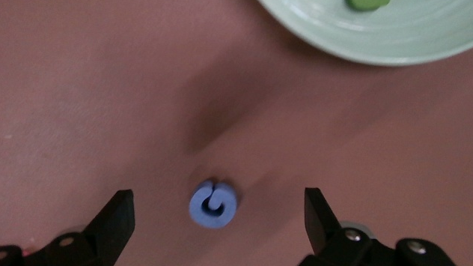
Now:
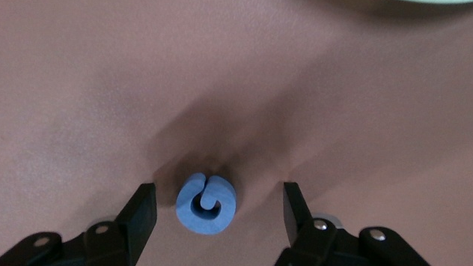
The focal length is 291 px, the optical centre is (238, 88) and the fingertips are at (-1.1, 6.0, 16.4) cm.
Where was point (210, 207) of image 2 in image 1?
[216, 208]
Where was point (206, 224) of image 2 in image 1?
[213, 220]
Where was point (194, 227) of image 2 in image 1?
[203, 223]
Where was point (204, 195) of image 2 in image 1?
[212, 198]
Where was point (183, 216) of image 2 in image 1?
[194, 215]
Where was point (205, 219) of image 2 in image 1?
[212, 217]
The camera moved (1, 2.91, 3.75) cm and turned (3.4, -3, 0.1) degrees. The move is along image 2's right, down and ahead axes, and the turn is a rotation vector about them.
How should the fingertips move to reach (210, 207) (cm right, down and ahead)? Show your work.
Match in image 1: (216, 208)
Lens distortion: small
Without the rotation = (216, 208) rotated by (-3.4, 3, -0.1) degrees = (231, 228)
Disparity in x = 231 - 210 = 21 px
Pixels from centre = 231 - 238 = -7 px
Depth = (focal length * move right - pixels from centre * move ahead) / disparity = (291 * 1 - (-7) * 3.75) / 21 = (291 - (-26.25)) / 21 = 317.25 / 21 = 15.1 cm
Right of the camera = (x - centre x) * depth / focal length = (210 - 238) * 15.1 / 291 = -1.5 cm
Down from the camera = (y - centre y) * depth / focal length = (207 - 88) * 15.1 / 291 = 6.2 cm
From the fingertips = (right, down, depth) - fingertips = (-1.5, 6.2, 15.1) - (-1.1, 6.0, 16.4) = (-0.4, 0.2, -1.3) cm
Is that point where the fingertips would close? yes
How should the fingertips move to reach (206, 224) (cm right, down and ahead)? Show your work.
Match in image 1: (213, 220)
Lens distortion: small
Without the rotation = (213, 220) rotated by (-3.4, 3, -0.1) degrees = (228, 241)
Disparity in x = 228 - 206 = 22 px
Pixels from centre = 228 - 238 = -10 px
Depth = (focal length * move right - pixels from centre * move ahead) / disparity = (291 * 1 - (-10) * 3.75) / 22 = (291 - (-37.5)) / 22 = 328.5 / 22 = 14.9 cm
Right of the camera = (x - centre x) * depth / focal length = (206 - 238) * 14.9 / 291 = -1.6 cm
Down from the camera = (y - centre y) * depth / focal length = (224 - 88) * 14.9 / 291 = 7.0 cm
From the fingertips = (right, down, depth) - fingertips = (-1.6, 7.0, 14.9) - (-1.1, 6.0, 16.4) = (-0.5, 1.0, -1.5) cm
Is that point where the fingertips would close? yes
